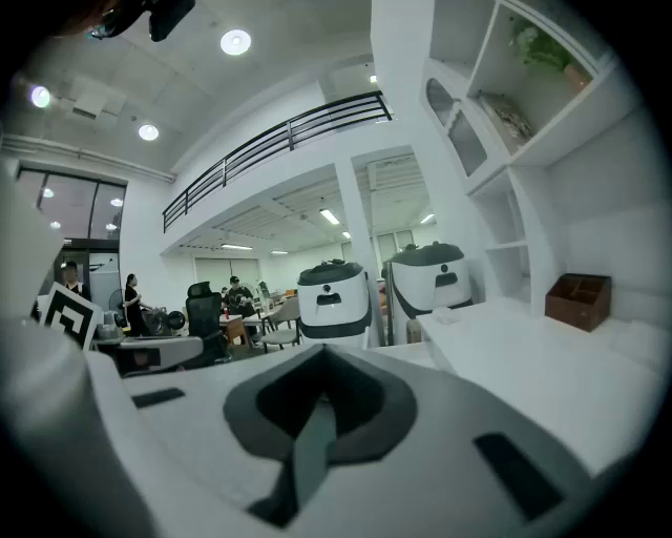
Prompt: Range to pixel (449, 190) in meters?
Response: 1.05

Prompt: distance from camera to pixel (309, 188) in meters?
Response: 2.66

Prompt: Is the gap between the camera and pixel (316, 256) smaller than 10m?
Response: yes

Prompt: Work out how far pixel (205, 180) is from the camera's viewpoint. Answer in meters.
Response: 2.56

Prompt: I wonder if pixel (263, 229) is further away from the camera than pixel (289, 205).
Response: yes

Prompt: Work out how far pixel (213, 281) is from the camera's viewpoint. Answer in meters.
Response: 4.55

